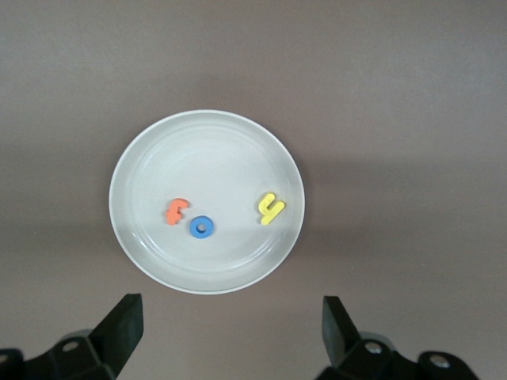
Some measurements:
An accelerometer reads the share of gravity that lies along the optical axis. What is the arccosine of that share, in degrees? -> 15
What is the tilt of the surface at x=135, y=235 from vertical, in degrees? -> 48
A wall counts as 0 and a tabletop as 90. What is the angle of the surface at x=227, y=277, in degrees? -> 56
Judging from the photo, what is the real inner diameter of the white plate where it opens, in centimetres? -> 19.0
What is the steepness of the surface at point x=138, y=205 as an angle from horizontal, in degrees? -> 23
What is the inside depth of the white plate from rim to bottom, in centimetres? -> 2.1
